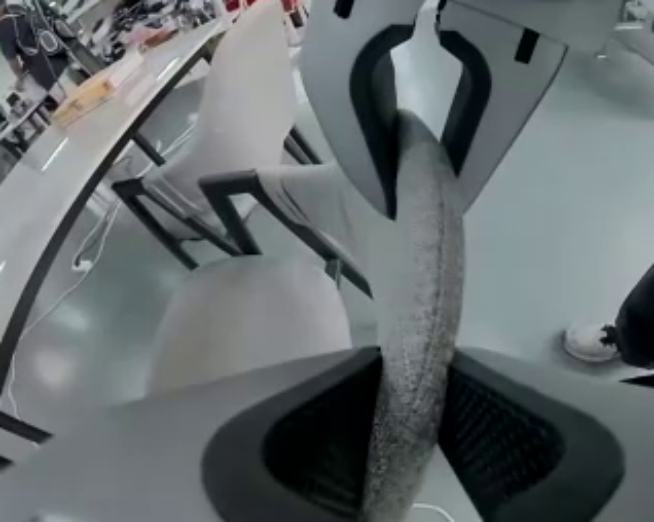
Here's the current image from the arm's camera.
Which of the surface at 515,290 and the grey fabric strip at 426,274 is at the front, depth-wise?
Options: the surface at 515,290 | the grey fabric strip at 426,274
Answer: the grey fabric strip at 426,274
How far does the camera sit from the surface at 237,130?
Options: 93.6 centimeters | 53.1 centimeters
Answer: 53.1 centimeters
The surface at 342,103 or the surface at 253,130: which one is farther away from the camera?
Options: the surface at 253,130 | the surface at 342,103
Answer: the surface at 253,130
Please tell me the depth of the surface at 583,196 as seen from the camera.
Options: 80.7 centimeters | 39.0 centimeters | 18.9 centimeters
Answer: 80.7 centimeters
Measure how far the surface at 515,290 and the grey fabric strip at 426,274 are from each other.
Options: 52.6 centimeters | 86.9 centimeters | 31.8 centimeters
Answer: 86.9 centimeters
depth of the surface at 509,124
Options: 6.9 centimeters | 3.3 centimeters | 9.9 centimeters | 4.8 centimeters
Answer: 9.9 centimeters
